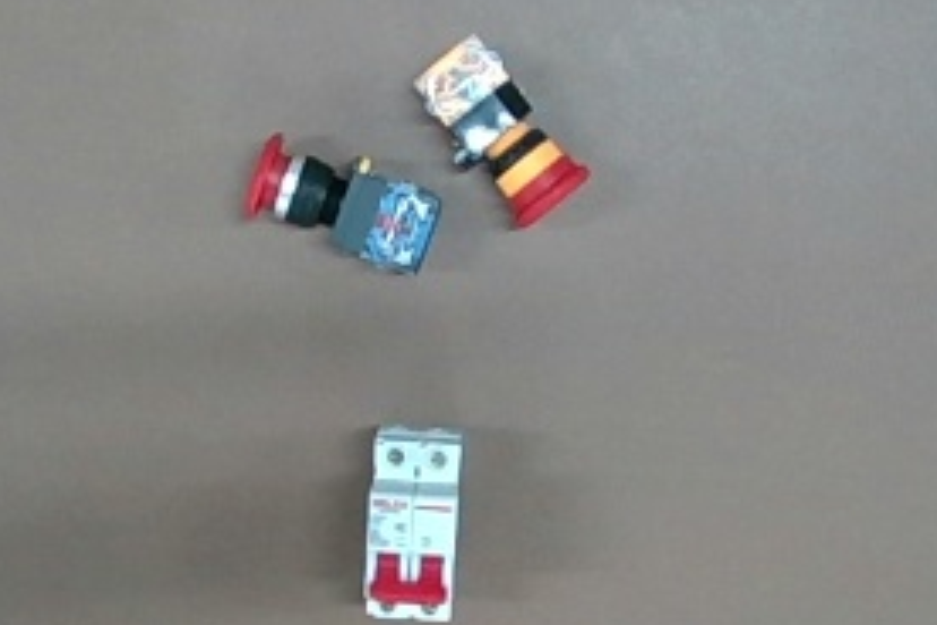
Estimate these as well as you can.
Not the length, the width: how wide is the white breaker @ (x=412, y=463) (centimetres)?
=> About 3.5 centimetres, judging by the image.
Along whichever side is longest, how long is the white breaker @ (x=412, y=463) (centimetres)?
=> About 7.6 centimetres.
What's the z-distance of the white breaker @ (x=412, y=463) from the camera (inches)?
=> It's about 21.3 inches away.
